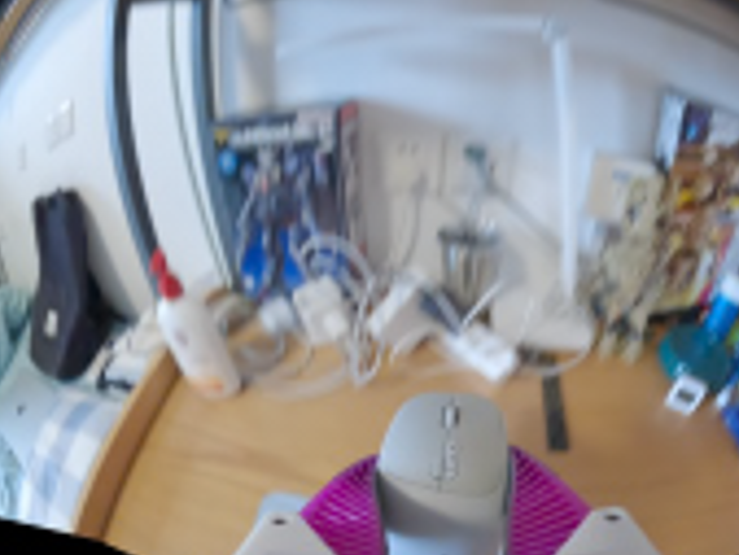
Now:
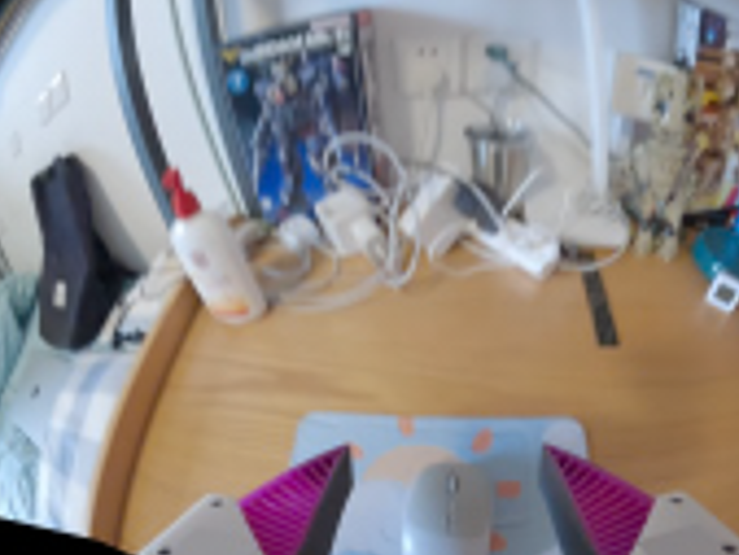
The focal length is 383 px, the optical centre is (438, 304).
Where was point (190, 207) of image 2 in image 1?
[173, 290]
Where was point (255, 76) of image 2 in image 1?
[243, 160]
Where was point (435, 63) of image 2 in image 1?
[414, 161]
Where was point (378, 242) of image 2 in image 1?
[348, 337]
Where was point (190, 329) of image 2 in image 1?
[169, 395]
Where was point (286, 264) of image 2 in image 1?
[262, 346]
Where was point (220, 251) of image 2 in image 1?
[200, 333]
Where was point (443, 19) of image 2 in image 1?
[426, 116]
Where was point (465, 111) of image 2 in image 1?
[440, 213]
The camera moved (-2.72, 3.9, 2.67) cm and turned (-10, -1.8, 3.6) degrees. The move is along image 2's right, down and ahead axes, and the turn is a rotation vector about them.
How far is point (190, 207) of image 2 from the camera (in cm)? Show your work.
In image 1: (173, 290)
Lens distortion: too large to triangulate
Depth ≈ 31.2 cm
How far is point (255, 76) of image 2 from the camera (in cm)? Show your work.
In image 1: (243, 160)
Lens distortion: too large to triangulate
Depth ≈ 37.0 cm
